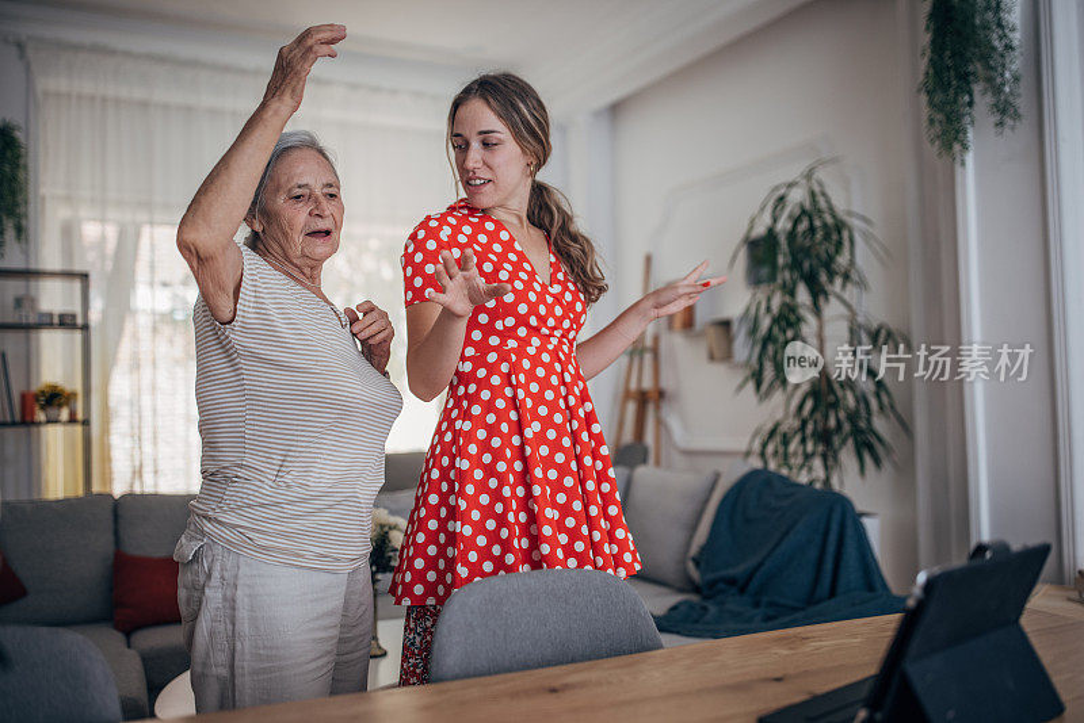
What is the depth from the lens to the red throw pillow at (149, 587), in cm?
315.8
